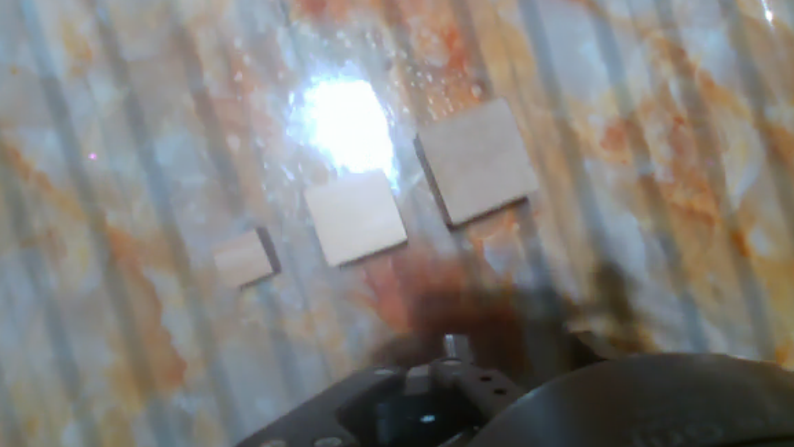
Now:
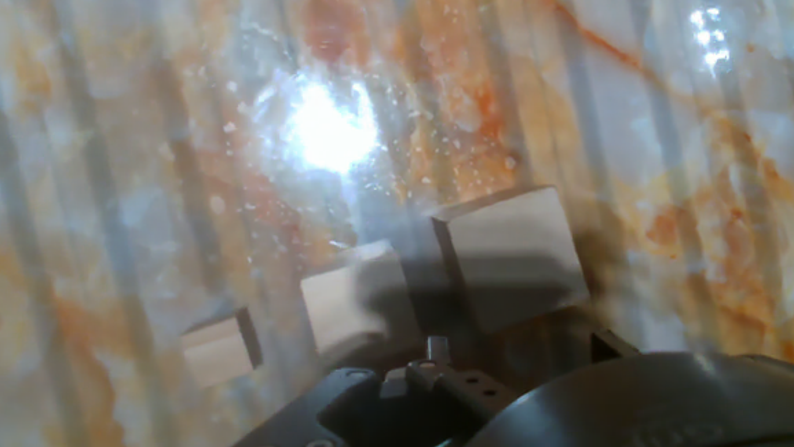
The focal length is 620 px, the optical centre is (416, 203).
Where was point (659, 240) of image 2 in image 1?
[611, 148]
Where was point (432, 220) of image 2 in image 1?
[413, 144]
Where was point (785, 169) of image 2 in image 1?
[719, 78]
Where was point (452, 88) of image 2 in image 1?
[420, 29]
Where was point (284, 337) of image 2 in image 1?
[296, 249]
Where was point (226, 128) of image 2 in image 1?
[236, 78]
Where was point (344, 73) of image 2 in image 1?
[329, 24]
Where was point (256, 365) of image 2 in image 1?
[276, 274]
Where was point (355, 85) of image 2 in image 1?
[339, 33]
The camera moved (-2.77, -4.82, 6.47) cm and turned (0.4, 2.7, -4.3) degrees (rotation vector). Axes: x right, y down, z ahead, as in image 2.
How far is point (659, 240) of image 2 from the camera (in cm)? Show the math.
Same point in image 1: (611, 148)
Lens distortion: small
With the camera's turn undone = (611, 148) rotated by (-0.4, -2.7, 4.3) degrees = (583, 167)
Shift in x = 583 − 659 = -76 px
Pixels from centre = 583 − 416 = 167 px
Depth = (focal length × move right − pixels from centre × move ahead) / shift = (620 × (-2.77) − 167 × 6.47) / (-76) = (-1717.4 − 1080.49) / (-76) = -2797.89 / (-76) = 36.8 cm
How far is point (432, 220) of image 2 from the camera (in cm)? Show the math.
Same point in image 1: (413, 144)
Lens distortion: small
With the camera's turn undone = (413, 144) rotated by (-0.4, -2.7, 4.3) degrees = (388, 147)
Shift in y = 147 − 220 = -73 px
Pixels from centre = 147 − 203 = -56 px
Depth = (focal length × move down − pixels from centre × move ahead) / shift = (620 × (-4.82) − (-56) × 6.47) / (-73) = (-2988.4 − (-362.32)) / (-73) = -2626.08 / (-73) = 36.0 cm
